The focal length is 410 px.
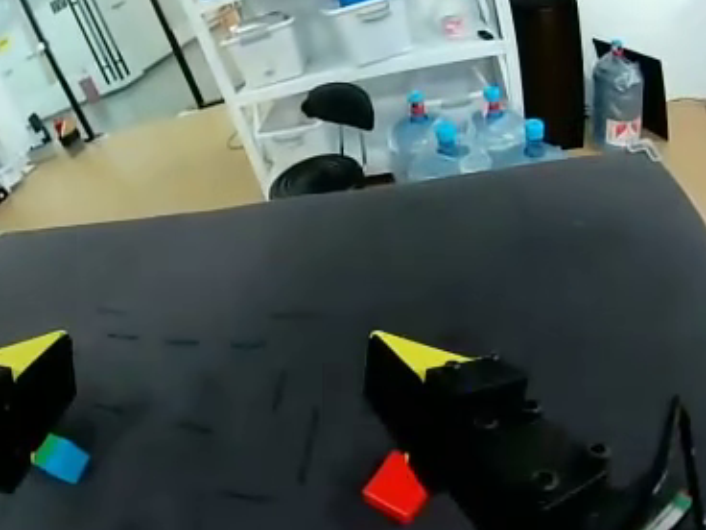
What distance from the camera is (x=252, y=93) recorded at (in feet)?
4.695

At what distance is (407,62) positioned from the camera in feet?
4.332

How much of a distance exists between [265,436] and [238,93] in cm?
148.5

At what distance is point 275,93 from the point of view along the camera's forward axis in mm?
1435

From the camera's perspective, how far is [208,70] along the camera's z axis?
308.0 centimetres

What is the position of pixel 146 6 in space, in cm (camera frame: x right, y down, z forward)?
(-166.3, -221.5, 262.2)

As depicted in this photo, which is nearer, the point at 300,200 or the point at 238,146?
the point at 300,200

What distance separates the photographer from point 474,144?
3.717 ft

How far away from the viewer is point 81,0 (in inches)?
98.35

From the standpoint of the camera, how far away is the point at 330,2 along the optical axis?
4.759 ft

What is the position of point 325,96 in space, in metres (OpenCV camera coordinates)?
(-0.071, -0.519, 1.189)

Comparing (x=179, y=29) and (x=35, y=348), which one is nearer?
(x=35, y=348)

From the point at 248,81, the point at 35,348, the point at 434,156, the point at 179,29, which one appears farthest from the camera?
the point at 179,29

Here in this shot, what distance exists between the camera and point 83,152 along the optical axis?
3.312m

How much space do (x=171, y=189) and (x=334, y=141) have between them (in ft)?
4.335

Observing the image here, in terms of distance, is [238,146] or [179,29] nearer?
[238,146]

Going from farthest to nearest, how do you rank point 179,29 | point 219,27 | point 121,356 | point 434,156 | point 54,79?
point 54,79, point 179,29, point 219,27, point 434,156, point 121,356

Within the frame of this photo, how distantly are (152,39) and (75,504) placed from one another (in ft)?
12.237

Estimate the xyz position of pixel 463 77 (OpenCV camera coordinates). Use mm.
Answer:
(505, -741, 1538)

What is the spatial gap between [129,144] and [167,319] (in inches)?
135.52

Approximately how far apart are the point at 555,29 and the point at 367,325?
1574 millimetres

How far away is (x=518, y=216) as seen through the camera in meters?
0.378

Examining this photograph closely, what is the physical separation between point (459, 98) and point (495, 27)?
36.8cm
